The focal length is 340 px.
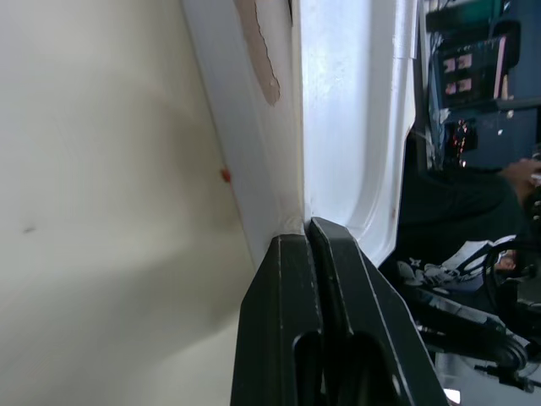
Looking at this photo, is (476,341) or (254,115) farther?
(476,341)

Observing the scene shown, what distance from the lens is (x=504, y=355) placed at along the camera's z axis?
838 mm

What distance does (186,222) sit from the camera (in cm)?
11.8

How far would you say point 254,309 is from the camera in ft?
0.203

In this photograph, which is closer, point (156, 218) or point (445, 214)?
point (156, 218)

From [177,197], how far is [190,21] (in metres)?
0.058

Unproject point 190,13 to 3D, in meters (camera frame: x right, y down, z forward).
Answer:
(-0.025, -0.062, 0.106)

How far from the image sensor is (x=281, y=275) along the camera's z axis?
0.065 metres

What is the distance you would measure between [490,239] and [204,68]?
994mm

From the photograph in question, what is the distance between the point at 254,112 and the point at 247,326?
0.062 metres

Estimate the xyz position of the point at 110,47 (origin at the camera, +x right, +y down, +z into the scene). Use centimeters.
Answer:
(-4.6, -4.6, 9.6)

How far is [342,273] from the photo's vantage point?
0.216 ft

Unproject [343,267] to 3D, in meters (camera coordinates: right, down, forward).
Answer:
(0.015, 0.013, 0.067)

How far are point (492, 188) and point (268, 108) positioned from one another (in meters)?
0.985

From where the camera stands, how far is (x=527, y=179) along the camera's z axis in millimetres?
914

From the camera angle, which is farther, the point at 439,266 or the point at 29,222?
the point at 439,266

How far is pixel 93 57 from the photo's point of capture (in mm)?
93

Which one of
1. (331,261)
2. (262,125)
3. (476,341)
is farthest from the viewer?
(476,341)

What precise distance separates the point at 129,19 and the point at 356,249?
0.307 feet

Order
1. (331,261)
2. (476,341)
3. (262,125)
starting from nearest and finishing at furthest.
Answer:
(331,261)
(262,125)
(476,341)

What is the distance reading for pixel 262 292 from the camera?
64mm

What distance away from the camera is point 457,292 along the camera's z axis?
0.973 m

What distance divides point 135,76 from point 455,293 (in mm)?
1097
